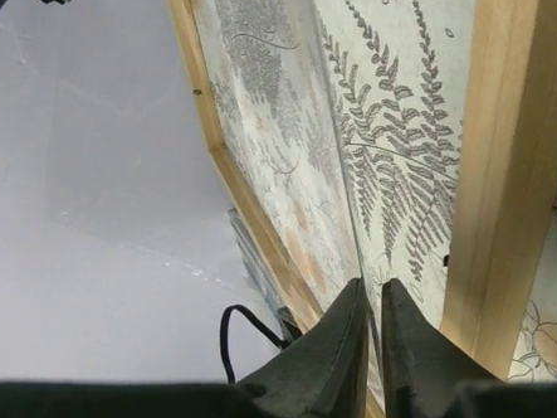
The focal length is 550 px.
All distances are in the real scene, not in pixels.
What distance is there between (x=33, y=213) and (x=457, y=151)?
1.898ft

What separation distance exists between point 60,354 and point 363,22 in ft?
2.10

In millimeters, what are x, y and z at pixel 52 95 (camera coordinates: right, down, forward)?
(-222, -114, 595)

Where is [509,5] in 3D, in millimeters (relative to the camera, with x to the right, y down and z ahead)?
(41, -37, 93)

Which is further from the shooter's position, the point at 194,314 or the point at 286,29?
the point at 194,314

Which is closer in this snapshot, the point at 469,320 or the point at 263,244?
the point at 469,320

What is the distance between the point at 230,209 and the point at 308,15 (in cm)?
49.9

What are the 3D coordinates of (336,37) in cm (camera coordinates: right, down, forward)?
(2.1, -6.0, 19.2)

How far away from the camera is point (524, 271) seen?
0.12 meters

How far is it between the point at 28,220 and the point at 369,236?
1.649ft

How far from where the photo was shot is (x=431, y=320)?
0.628 feet

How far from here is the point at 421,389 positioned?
0.07 meters

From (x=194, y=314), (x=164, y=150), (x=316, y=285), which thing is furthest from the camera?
(x=194, y=314)

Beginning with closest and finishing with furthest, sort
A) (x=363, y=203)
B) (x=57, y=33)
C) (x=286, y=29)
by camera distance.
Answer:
(x=363, y=203) → (x=286, y=29) → (x=57, y=33)

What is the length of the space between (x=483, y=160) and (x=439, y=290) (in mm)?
77

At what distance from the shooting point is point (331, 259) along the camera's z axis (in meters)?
0.30

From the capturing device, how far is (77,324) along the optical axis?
0.69 m

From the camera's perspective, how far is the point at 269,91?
0.30m

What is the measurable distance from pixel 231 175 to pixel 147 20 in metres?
0.21

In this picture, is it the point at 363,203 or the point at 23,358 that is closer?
the point at 363,203

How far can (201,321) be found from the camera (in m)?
0.74

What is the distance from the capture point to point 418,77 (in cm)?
14.7

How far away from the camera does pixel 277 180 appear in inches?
14.26
